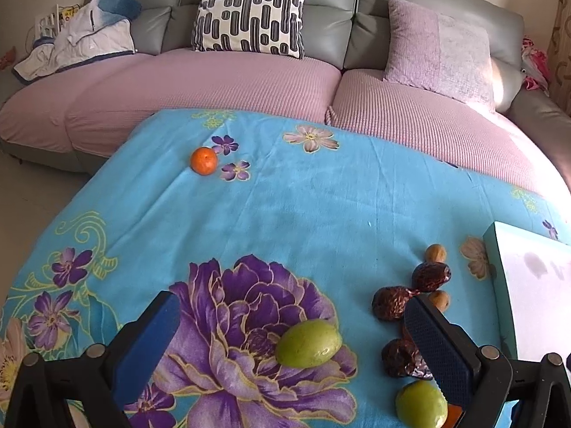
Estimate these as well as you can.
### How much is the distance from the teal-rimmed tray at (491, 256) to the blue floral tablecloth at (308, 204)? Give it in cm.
Best guess: 24.8 centimetres.

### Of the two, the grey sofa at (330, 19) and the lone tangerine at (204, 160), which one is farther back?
The grey sofa, it's more distant.

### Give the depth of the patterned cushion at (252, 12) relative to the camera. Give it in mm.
681 millimetres.

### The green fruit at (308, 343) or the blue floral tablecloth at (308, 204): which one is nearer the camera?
The green fruit.

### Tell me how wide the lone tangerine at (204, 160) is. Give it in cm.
Something like 3.7 centimetres.

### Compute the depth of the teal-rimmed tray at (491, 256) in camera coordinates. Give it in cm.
27.1 centimetres, roughly.

